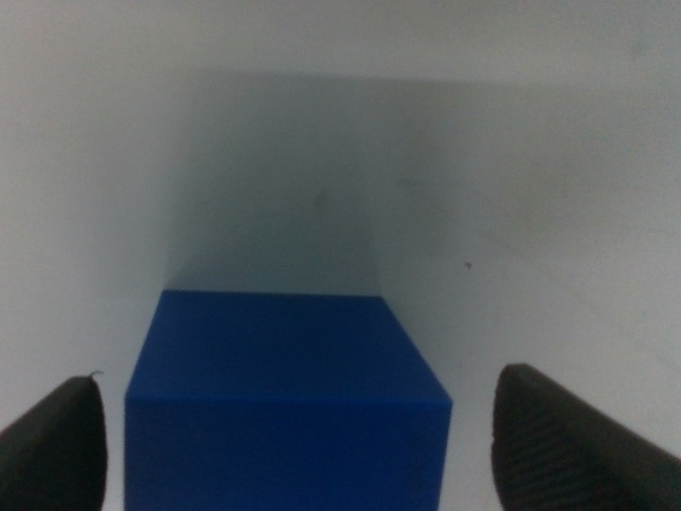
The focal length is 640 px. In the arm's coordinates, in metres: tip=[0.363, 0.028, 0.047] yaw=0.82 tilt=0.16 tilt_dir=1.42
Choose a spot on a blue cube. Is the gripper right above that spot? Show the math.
Blue cube: at (284, 405)
Spot straight below the gripper: (297, 423)
Gap right in the picture: about -0.003 m
Gap up in the picture: about 0.009 m
Picture right, in the arm's axes = (cos(yaw), sin(yaw)) = (cos(0.82), sin(0.82)) = (0.682, 0.731)
Picture up, in the arm's axes = (-sin(yaw), cos(yaw)) = (-0.731, 0.682)
Move = gap right * picture right + gap up * picture up = -0.003 * (0.682, 0.731) + 0.009 * (-0.731, 0.682) = (-0.009, 0.004) m
Target = tip + move = (0.363, 0.028) + (-0.009, 0.004) = (0.354, 0.032) m
Length of the move = sqrt((-0.009)^2 + 0.004^2) = 0.010 m
Lined up (within 0.02 m)? 0.010 < 0.02, so yes
